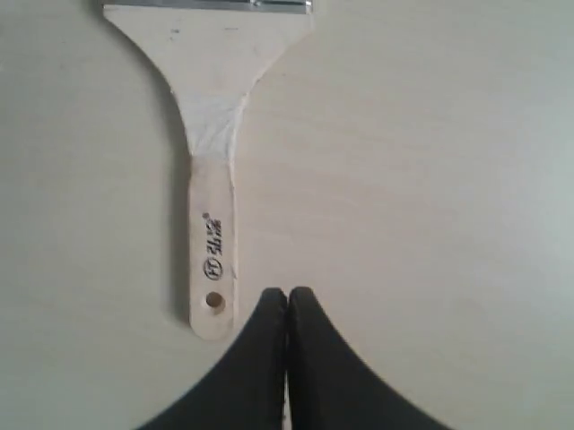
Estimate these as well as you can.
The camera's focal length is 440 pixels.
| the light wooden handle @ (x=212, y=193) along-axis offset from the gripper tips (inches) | 4.2 |
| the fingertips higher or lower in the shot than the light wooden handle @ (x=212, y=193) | lower |
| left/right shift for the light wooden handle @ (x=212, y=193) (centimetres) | 3.7 to the left |
